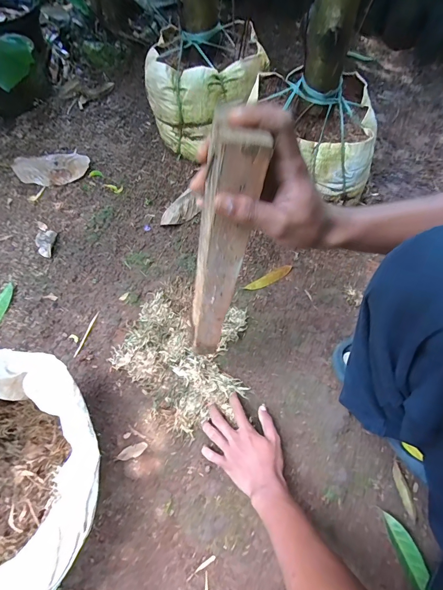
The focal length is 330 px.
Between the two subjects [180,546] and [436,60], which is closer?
[180,546]

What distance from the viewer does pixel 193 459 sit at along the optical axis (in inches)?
22.14

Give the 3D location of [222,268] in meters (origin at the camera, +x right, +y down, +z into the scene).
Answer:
(0.001, -0.028, 0.348)

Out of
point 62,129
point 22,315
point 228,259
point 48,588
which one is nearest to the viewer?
point 228,259

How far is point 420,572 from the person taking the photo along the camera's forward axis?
0.46 meters

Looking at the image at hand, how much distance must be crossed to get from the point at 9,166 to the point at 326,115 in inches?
33.70

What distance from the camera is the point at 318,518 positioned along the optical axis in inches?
20.28

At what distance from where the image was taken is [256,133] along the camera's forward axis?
236 mm

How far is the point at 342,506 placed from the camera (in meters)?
0.52

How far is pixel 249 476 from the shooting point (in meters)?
0.50

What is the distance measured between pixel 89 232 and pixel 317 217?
67.1 centimetres

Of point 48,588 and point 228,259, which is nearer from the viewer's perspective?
point 228,259

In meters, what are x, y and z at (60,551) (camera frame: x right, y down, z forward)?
(-0.190, 0.304, 0.395)

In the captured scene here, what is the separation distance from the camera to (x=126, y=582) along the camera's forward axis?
485mm

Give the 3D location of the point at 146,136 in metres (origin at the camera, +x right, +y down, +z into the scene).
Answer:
(-0.229, -0.487, 1.019)

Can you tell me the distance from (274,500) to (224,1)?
191.6cm

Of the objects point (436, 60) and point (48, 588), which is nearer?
point (48, 588)

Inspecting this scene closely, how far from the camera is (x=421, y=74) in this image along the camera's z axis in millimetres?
1140

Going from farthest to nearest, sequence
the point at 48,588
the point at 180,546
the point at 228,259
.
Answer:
the point at 180,546 → the point at 48,588 → the point at 228,259

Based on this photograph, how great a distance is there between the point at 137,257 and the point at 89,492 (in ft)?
1.60

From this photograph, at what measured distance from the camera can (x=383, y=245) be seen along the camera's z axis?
34.1 cm

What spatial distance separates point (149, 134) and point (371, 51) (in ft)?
3.02

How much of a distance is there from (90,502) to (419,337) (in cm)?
45.0
